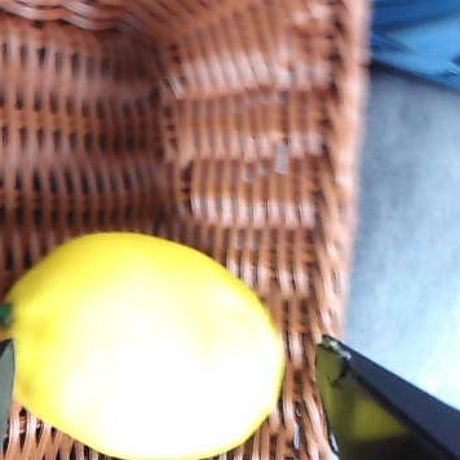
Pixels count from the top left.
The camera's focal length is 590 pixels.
Prompt: To pick up the lemon at (144, 349), how wide is it across (cm)?
Response: 7.3

Prompt: So how far away from us is the lemon at (144, 349) in this picture (cm)?
Response: 13.4

